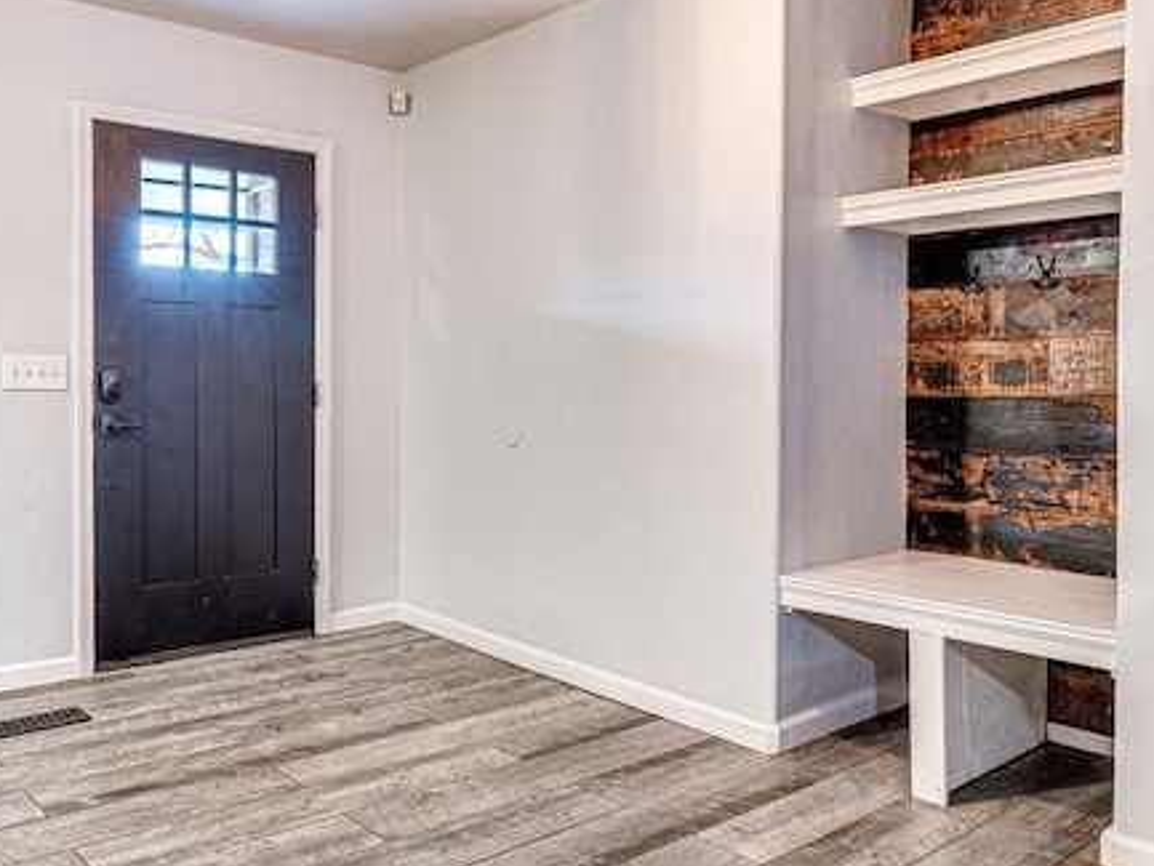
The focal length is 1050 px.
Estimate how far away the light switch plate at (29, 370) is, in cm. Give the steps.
Endpoints: (0, 372), (68, 372)
Physical size ≈ 24.5 cm
Size in the image = 68 - 0 = 68 px
Distance = focal length · physical size / size in the image = 1050 · 24.5 / 68 = 378.3 cm
